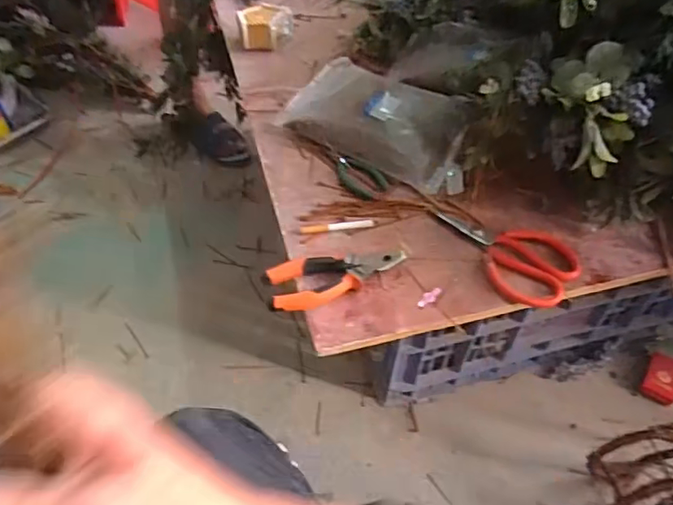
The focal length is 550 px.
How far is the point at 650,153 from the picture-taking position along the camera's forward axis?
1.949 feet

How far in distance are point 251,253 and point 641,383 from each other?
0.802m

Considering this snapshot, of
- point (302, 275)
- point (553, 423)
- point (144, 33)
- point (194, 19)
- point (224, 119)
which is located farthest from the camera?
point (144, 33)

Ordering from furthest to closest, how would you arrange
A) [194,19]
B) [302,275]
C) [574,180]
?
[194,19], [574,180], [302,275]

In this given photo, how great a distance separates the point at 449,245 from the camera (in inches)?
25.12

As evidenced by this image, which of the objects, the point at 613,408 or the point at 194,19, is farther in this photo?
the point at 194,19

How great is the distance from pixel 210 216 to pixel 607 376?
88.1 centimetres

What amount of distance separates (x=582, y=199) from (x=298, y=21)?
551mm

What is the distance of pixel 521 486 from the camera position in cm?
89.8

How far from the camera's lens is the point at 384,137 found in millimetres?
710

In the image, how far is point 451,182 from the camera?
693mm

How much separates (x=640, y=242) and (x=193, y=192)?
0.965 metres

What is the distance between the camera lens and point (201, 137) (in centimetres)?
133.3

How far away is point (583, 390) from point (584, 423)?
63 mm

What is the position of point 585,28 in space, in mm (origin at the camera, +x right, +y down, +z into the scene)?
(271, -244, 619)

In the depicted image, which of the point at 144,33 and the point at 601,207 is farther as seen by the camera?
the point at 144,33

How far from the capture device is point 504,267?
2.007 ft

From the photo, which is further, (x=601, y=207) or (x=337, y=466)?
(x=337, y=466)

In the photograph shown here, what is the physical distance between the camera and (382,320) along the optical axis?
576mm

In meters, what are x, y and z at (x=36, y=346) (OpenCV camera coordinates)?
(-0.566, 0.178, 1.025)

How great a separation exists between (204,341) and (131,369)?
144 millimetres

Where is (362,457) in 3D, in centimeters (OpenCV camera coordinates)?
(4.2, 34.0, 90.2)

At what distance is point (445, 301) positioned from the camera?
59.4cm
